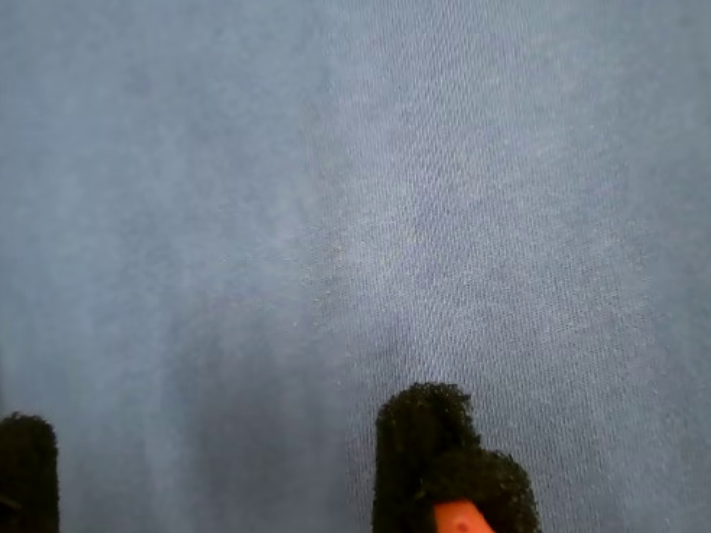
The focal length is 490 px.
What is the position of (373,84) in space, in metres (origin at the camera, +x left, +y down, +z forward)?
(-0.004, -0.042, 0.111)

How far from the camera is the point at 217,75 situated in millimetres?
116

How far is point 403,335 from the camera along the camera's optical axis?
0.351 ft

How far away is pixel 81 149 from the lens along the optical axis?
0.120m

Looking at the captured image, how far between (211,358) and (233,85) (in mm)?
65

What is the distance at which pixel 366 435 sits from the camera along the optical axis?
0.107m

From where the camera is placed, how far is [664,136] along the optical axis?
4.00 inches

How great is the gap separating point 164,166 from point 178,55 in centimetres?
2.8

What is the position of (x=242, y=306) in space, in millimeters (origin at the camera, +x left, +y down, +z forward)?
(26, 9, 113)

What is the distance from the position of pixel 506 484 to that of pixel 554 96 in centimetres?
7.8

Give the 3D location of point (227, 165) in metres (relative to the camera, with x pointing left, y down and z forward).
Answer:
(0.030, -0.024, 0.115)

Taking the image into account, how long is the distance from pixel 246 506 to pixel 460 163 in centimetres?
8.8

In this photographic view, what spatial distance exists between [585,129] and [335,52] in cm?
5.8

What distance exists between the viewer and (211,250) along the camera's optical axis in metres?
0.114

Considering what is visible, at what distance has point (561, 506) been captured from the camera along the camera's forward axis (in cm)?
10.1

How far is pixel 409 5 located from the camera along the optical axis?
0.362 ft

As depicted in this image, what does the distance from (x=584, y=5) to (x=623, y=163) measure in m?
0.036

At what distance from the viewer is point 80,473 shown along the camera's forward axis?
0.375 ft
